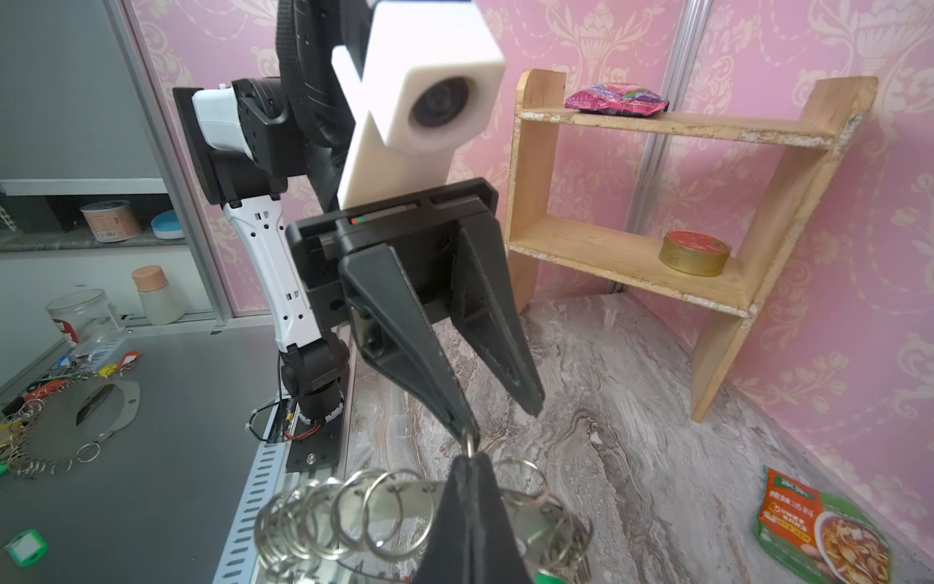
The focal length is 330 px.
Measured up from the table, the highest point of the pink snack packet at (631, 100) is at 18.1 inches.
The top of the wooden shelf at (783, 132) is 16.9 inches above the table.
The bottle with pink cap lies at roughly 28.1 inches from the camera.
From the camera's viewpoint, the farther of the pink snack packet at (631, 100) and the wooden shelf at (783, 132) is the pink snack packet.
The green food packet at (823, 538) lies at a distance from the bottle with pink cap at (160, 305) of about 46.7 inches.
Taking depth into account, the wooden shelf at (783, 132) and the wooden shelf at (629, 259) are 10.0 inches apart.
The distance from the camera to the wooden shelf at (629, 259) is 23.0 inches.
